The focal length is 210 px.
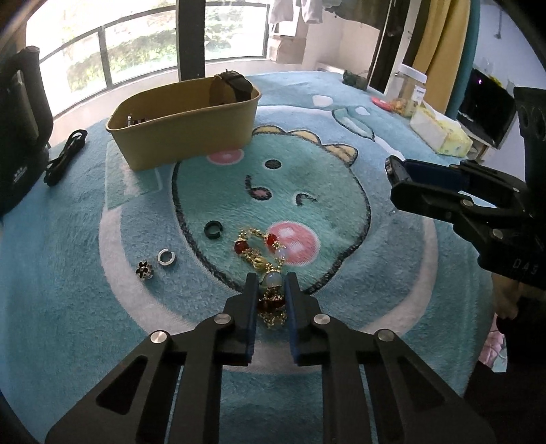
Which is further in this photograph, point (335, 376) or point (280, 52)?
point (280, 52)

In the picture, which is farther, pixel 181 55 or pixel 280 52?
pixel 280 52

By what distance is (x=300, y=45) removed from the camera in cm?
149.6

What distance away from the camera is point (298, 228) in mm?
155

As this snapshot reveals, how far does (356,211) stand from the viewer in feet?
0.554

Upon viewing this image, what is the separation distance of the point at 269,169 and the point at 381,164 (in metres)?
0.133

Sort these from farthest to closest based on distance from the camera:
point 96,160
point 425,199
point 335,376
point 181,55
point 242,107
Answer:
1. point 181,55
2. point 96,160
3. point 242,107
4. point 425,199
5. point 335,376

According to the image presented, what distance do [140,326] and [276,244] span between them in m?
0.107

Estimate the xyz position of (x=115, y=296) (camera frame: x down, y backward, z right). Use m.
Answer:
(0.049, -0.109, -0.106)

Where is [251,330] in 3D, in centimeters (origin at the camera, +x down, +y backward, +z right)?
(4.2, -7.5, -0.8)

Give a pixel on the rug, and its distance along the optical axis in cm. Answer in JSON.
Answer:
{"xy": [375, 290], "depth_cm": 12.8}

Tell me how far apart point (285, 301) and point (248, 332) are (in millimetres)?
40

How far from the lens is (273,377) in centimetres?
9.4

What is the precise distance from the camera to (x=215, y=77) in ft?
0.603

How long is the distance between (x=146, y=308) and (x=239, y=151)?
0.168 metres

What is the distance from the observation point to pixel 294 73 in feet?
1.341

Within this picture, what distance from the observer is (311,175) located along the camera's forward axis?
191mm

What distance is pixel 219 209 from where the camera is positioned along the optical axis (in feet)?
0.524
